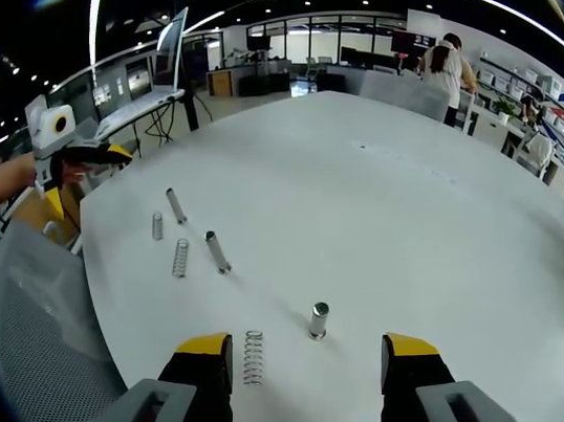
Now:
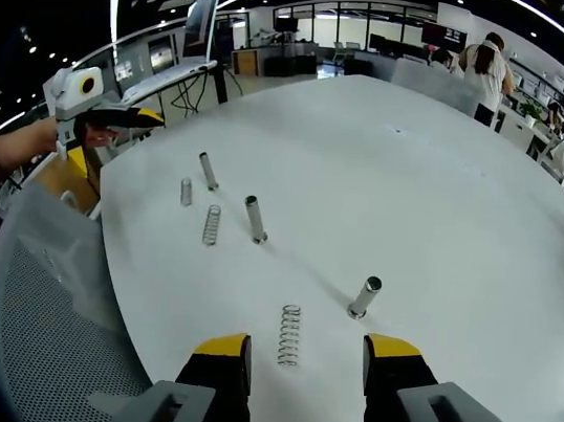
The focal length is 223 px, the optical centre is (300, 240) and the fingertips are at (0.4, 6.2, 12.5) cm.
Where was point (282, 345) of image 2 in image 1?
[247, 367]
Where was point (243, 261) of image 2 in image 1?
[210, 291]
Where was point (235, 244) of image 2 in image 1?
[202, 275]
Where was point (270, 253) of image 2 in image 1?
[235, 283]
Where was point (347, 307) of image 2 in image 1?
[307, 329]
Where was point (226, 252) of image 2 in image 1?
[195, 284]
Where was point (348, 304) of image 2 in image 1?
[307, 326]
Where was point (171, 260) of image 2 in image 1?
[146, 292]
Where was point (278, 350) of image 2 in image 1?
[243, 371]
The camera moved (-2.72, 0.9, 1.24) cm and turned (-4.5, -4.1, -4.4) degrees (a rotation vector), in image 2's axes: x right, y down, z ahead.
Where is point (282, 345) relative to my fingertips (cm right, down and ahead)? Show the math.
Match in image 1: (247, 367)
Lens distortion: too large to triangulate
Depth by eye ~ 17.0 cm
Right of the camera ~ -1.5 cm
Down from the camera ~ 8.8 cm
From the fingertips = (right, down, depth) - fingertips = (-1.5, 8.8, 17.0) - (0.4, 6.2, 12.5) = (-1.9, 2.6, 4.5) cm
Between the fingers? no
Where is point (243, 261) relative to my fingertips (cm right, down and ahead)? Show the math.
Match in image 1: (210, 291)
Lens distortion: too large to triangulate
Depth by eye ~ 22.1 cm
Right of the camera ~ -5.8 cm
Down from the camera ~ 2.1 cm
From the fingertips = (right, down, depth) - fingertips = (-5.8, 2.1, 22.1) - (0.4, 6.2, 12.5) = (-6.2, -4.1, 9.6) cm
Between the fingers? no
